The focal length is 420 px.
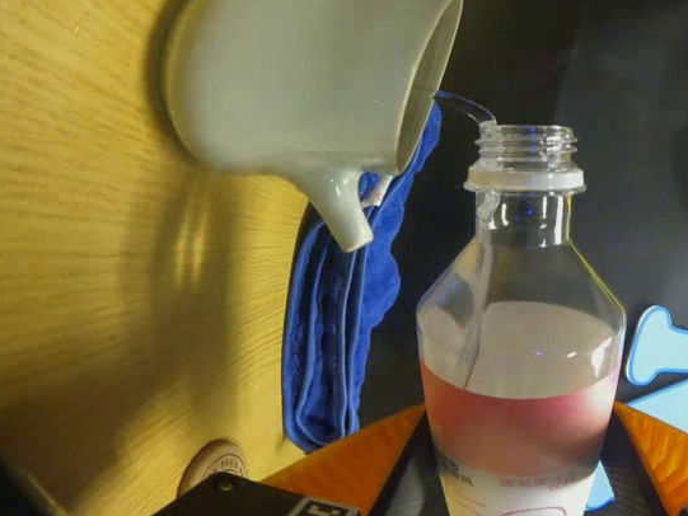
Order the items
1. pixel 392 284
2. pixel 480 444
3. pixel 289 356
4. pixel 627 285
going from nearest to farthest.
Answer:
pixel 480 444 < pixel 289 356 < pixel 392 284 < pixel 627 285

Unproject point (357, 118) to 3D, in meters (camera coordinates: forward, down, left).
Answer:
(0.081, -0.032, -0.001)

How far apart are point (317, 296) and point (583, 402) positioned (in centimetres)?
19.3

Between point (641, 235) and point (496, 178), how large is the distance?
44.9 cm

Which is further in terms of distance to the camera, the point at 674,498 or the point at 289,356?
the point at 289,356

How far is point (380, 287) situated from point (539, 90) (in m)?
0.345

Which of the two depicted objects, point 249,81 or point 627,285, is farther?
point 627,285

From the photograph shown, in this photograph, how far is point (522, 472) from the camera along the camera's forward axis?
9.0 centimetres

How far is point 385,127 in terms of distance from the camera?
0.265 feet

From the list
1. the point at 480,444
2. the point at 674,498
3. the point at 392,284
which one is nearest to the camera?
the point at 674,498

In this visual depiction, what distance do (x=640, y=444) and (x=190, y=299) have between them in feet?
0.523

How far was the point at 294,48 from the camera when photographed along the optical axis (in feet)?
0.252

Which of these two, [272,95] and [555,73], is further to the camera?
[555,73]

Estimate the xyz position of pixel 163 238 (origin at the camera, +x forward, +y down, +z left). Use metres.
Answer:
(0.130, -0.006, 0.063)

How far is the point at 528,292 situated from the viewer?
0.086m

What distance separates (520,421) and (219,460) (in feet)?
0.533

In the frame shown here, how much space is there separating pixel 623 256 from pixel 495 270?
0.431 meters

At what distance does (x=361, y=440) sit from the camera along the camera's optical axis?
0.116 meters

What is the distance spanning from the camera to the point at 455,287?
98 millimetres

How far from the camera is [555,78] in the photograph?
42.0cm

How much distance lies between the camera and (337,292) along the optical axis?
256mm

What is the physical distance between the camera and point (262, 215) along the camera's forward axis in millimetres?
196

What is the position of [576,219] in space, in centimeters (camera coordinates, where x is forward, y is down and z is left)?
(42.0, -5.1, -26.8)
